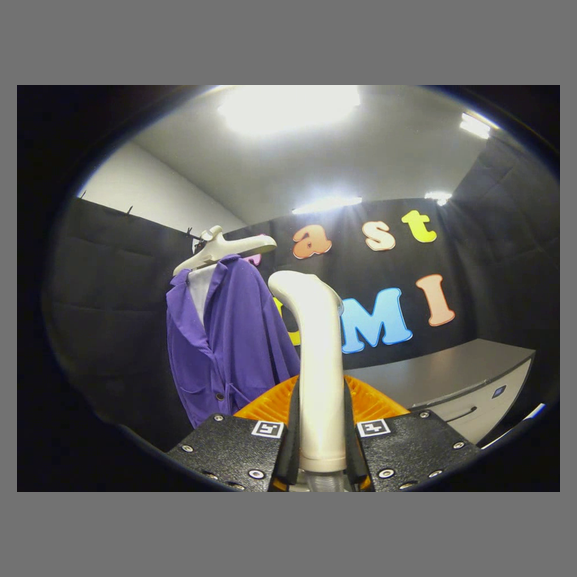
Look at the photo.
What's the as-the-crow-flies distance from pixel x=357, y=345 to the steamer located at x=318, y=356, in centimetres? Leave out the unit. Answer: 78.3
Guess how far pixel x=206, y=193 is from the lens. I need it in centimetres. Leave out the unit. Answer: 235.1
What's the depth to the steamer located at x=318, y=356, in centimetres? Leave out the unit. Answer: 11.6
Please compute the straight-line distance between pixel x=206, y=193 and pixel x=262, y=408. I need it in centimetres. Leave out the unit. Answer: 317.9
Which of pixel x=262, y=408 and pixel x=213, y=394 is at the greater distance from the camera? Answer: pixel x=213, y=394
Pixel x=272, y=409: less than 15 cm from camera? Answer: yes
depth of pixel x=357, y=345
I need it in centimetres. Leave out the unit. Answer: 79.3
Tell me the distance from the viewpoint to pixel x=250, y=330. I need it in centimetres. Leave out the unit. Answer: 37.9
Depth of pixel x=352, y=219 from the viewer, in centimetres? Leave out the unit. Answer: 102.7
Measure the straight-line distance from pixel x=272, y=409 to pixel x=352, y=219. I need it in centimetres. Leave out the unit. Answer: 117.3
